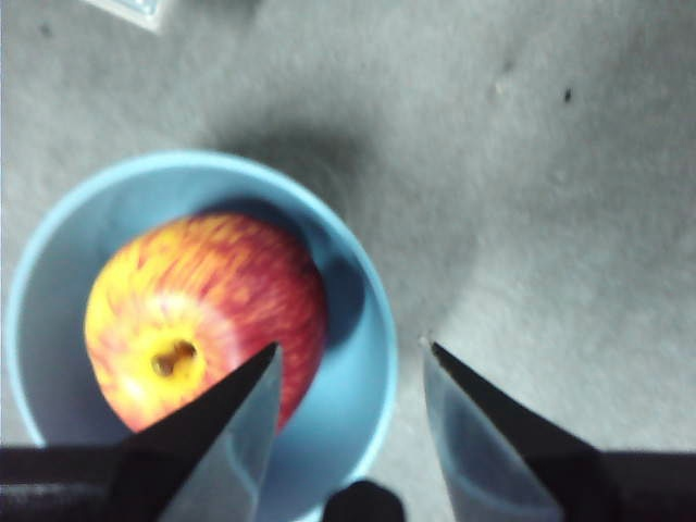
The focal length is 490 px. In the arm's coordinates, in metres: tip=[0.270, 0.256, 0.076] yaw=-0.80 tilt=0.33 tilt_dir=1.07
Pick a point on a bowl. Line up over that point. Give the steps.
Bowl: at (375, 315)
Spot straight below the gripper: (366, 325)
Error right in the image ≈ 0.004 m
Error up in the image ≈ 0.006 m
Image right, in the arm's axes = (cos(yaw), sin(yaw)) = (cos(-0.80), sin(-0.80)) = (0.697, -0.717)
Image up, in the arm's axes = (-sin(yaw), cos(yaw)) = (0.717, 0.697)
Move = error right × image right + error up × image up = 0.004 × (0.697, -0.717) + 0.006 × (0.717, 0.697) = (0.007, 0.001) m
Target = tip + move = (0.270, 0.256) + (0.007, 0.001) = (0.277, 0.257) m
Length of the move = √(0.007² + 0.001²) = 0.007 m
Lined up before moving (within 0.02 m)? 0.007 < 0.02, so yes
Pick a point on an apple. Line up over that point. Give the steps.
Apple: at (208, 320)
Spot straight below the gripper: (366, 325)
Error right in the image ≈ -0.043 m
Error up in the image ≈ 0.008 m
Image right, in the arm's axes = (cos(yaw), sin(yaw)) = (cos(-0.80), sin(-0.80)) = (0.697, -0.717)
Image up, in the arm's axes = (-sin(yaw), cos(yaw)) = (0.717, 0.697)
Move = error right × image right + error up × image up = -0.043 × (0.697, -0.717) + 0.008 × (0.717, 0.697) = (-0.024, 0.036) m
Target = tip + move = (0.270, 0.256) + (-0.024, 0.036) = (0.246, 0.292) m
Length of the move = √((-0.024)² + 0.036²) = 0.043 m
Lined up before moving (within 0.02 m)? 0.043 ≥ 0.02, so no
